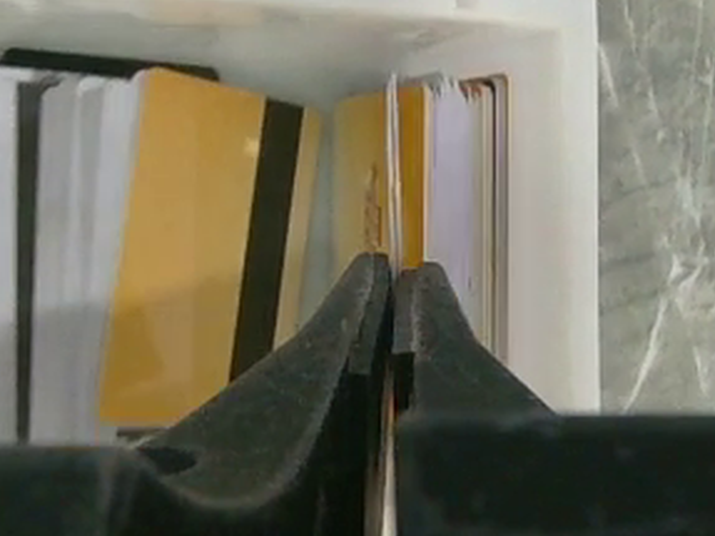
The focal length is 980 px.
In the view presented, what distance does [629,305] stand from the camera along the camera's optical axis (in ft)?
1.078

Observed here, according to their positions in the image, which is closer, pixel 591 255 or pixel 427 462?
pixel 427 462

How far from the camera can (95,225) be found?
235 millimetres

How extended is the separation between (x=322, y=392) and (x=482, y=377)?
16 millimetres

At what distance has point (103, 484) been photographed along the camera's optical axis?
0.035 m

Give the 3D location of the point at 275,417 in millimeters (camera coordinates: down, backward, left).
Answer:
(13, -89, 7)

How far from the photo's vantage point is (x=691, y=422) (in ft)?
0.112

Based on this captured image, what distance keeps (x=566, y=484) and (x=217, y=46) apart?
0.692 ft

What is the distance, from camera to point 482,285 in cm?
23.4

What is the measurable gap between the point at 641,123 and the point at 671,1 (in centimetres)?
4.6

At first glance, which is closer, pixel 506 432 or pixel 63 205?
pixel 506 432

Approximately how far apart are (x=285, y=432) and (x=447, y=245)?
14.8cm

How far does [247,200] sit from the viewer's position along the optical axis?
252 mm

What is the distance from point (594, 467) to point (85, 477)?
17mm

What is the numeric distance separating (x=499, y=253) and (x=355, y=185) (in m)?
0.050

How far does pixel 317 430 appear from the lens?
8.5 centimetres

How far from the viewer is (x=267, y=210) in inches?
10.05

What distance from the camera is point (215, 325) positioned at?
248 millimetres

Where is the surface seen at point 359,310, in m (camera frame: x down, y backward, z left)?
(0.005, -0.122, 0.000)

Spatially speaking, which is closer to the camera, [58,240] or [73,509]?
[73,509]

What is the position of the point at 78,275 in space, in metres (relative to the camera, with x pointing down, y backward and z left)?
(0.001, -0.234, 0.064)
